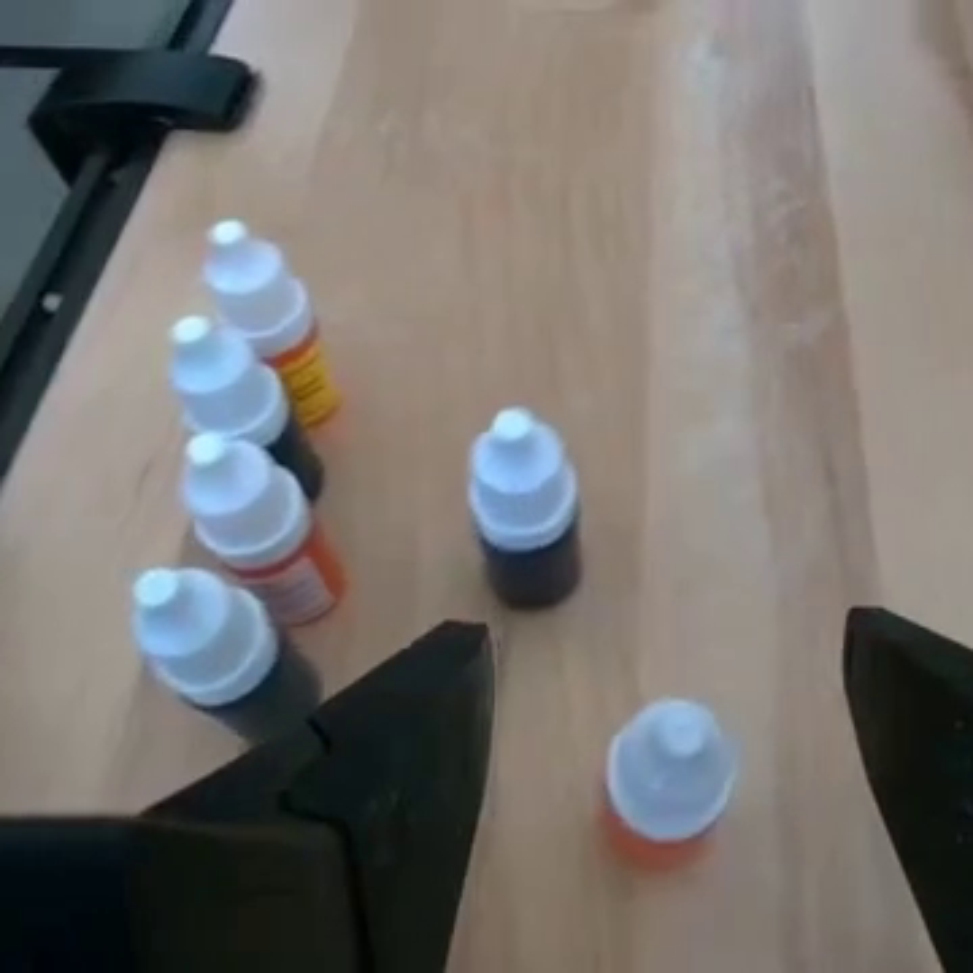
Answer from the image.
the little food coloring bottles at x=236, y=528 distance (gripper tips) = 2.9 inches
